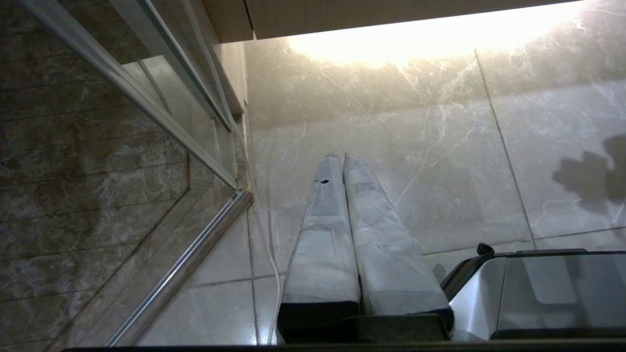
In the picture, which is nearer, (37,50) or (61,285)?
(61,285)

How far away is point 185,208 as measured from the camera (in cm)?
64.3

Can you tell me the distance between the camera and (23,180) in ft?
2.19

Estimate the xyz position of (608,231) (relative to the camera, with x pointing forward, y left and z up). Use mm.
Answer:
(646, -621, -98)

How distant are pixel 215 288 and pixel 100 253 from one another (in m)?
0.23

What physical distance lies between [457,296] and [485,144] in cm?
43.8

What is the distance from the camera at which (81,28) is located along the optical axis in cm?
23.2

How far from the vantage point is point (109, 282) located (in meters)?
0.61

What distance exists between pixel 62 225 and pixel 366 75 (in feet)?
2.40

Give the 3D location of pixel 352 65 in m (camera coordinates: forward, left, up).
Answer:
(0.767, -0.107, 0.288)

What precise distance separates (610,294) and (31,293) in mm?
934

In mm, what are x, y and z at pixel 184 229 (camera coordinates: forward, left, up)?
(623, 245, -90)

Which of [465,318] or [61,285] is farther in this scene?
[61,285]

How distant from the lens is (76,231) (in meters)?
0.63

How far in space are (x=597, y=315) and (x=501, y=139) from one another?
42.2cm

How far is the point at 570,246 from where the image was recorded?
0.54 metres

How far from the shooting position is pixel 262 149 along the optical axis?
717 millimetres

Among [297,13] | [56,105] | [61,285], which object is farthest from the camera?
[56,105]

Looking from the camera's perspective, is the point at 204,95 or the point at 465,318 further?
the point at 204,95

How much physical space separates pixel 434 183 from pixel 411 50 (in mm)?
343

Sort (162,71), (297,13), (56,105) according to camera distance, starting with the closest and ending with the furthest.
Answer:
(162,71) < (297,13) < (56,105)

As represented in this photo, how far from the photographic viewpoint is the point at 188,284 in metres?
0.62

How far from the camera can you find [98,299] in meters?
0.60
